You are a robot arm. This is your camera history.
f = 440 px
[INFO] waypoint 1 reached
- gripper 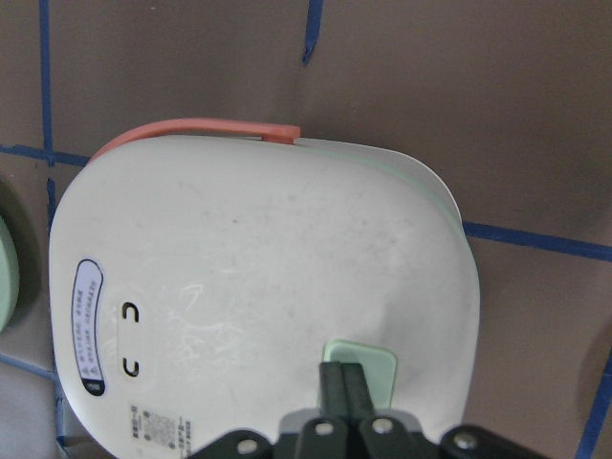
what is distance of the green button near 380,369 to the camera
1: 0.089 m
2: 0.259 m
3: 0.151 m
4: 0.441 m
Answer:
3
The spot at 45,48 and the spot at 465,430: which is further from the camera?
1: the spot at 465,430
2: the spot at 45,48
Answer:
2
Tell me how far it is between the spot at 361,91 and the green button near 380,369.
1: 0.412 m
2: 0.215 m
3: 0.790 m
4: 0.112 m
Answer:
2
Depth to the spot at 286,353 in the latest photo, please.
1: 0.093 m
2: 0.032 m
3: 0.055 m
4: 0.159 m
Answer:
4
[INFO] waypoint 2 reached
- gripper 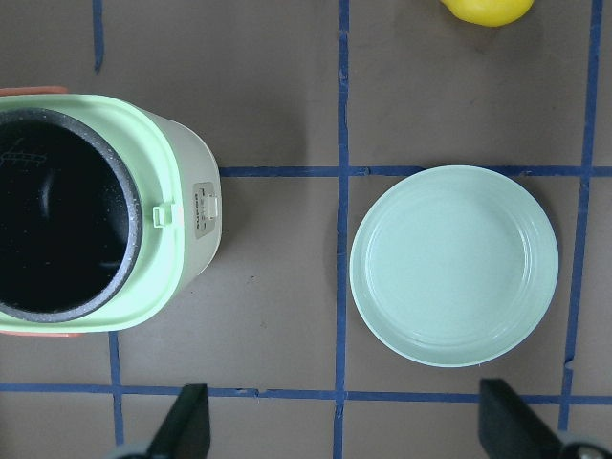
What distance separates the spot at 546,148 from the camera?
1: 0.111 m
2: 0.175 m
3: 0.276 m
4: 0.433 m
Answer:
4
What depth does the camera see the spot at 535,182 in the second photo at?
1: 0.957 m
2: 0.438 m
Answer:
2
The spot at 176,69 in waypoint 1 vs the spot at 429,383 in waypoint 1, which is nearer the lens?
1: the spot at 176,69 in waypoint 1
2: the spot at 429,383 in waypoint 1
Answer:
2
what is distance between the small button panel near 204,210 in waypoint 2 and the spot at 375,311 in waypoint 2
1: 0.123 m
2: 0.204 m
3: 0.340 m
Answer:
2
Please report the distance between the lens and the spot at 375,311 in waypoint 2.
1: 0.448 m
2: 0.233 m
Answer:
1
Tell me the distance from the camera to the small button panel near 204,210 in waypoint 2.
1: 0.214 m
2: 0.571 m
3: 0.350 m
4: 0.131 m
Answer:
3
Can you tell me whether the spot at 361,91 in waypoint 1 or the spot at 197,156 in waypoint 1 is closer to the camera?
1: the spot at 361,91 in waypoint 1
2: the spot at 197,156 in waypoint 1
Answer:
2
